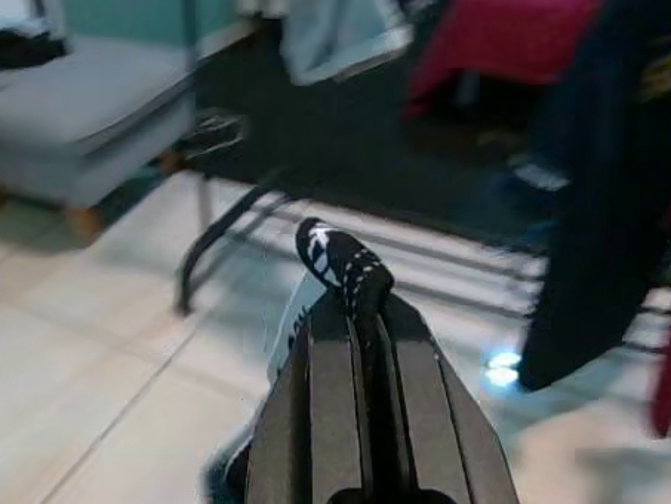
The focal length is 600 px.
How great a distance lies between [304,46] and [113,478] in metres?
0.71

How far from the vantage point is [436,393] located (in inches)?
3.09

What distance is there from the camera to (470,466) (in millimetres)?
71

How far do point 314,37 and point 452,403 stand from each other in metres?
0.83

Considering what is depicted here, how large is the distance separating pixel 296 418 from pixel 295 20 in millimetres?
852

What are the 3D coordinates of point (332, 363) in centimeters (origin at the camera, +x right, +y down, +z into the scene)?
(-0.1, 1.5, 8.3)

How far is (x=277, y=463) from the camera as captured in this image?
6.9cm

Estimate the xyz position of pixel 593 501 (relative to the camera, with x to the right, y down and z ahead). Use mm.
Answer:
(369, 359, 910)

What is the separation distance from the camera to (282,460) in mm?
70

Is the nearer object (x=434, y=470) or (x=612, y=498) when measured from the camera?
(x=434, y=470)

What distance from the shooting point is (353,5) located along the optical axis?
764 mm

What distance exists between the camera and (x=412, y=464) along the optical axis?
7.1 cm

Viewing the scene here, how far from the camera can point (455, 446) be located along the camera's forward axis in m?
0.07

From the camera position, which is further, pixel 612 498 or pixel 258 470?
pixel 612 498

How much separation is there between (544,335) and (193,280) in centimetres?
72.7

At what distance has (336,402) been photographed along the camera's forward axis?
7.8 centimetres

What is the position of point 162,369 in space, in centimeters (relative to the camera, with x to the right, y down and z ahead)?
(-31.5, 21.3, 107.8)

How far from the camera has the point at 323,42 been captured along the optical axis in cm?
84.0

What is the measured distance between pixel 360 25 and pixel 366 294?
2.453 ft

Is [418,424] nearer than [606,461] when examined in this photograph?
Yes
